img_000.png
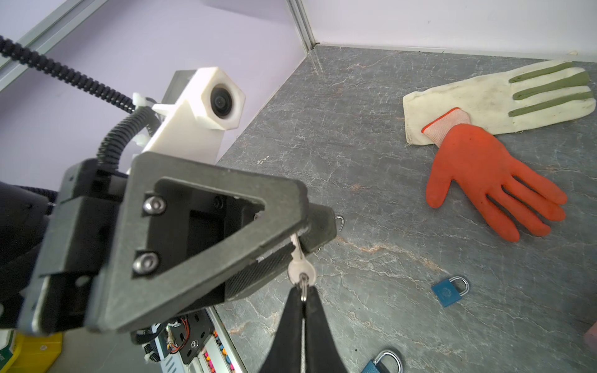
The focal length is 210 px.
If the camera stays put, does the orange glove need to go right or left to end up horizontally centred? left
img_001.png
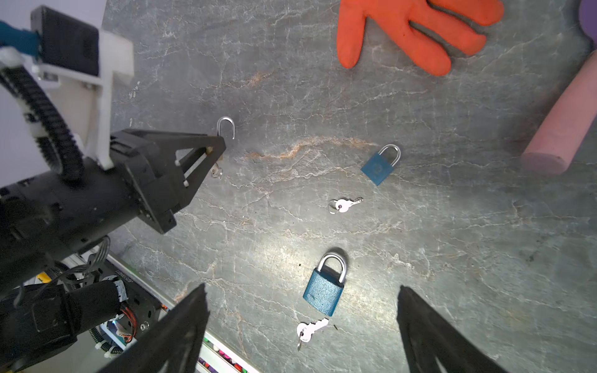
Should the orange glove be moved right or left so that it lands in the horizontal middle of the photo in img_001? left
